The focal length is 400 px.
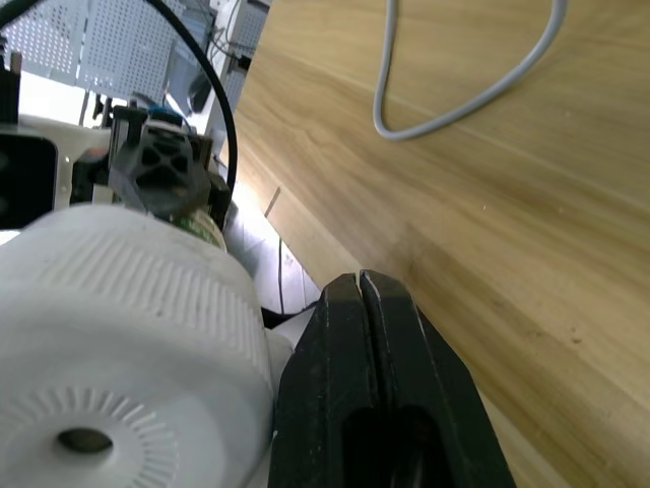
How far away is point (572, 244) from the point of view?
22.1 cm

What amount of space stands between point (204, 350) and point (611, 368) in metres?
0.22

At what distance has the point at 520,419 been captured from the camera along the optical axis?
0.23 meters

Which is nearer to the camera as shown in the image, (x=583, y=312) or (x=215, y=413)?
(x=215, y=413)

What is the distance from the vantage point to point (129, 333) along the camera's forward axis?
5.8 cm

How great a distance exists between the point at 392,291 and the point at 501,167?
0.21 m

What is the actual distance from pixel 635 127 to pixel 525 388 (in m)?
0.15

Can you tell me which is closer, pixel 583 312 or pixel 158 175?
pixel 158 175

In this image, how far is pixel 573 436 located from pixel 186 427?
226 millimetres

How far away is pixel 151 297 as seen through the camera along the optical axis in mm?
62

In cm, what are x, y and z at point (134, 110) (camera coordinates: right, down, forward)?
(-8.4, -5.9, 17.3)

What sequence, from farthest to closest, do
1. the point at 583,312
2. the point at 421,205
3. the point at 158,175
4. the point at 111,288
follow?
the point at 421,205, the point at 583,312, the point at 158,175, the point at 111,288

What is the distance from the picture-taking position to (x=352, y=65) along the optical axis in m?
0.39

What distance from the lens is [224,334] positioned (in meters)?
0.06

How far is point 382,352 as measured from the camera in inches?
2.52

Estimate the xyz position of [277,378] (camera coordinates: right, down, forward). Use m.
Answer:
(-0.008, 0.023, 0.068)

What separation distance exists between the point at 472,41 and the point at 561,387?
0.781ft

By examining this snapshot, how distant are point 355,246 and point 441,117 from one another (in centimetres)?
12.9

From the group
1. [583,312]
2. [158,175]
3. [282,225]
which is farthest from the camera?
[282,225]

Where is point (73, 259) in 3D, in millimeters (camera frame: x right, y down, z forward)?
(-40, 3, 63)

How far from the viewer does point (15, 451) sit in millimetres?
62

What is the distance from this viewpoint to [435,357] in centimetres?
6.4
